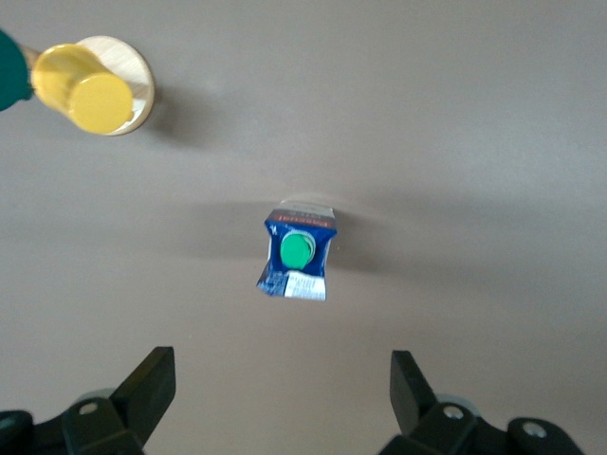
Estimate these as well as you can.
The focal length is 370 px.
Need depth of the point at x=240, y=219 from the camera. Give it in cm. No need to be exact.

It's 55 centimetres away.

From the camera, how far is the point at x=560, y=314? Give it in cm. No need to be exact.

Depth: 56 centimetres.

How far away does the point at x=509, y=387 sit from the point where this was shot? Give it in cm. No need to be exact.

Looks like 58 centimetres.

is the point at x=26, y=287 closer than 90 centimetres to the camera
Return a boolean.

True

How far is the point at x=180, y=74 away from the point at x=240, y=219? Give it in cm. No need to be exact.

Close to 22 centimetres.

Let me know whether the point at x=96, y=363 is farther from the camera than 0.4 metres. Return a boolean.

True

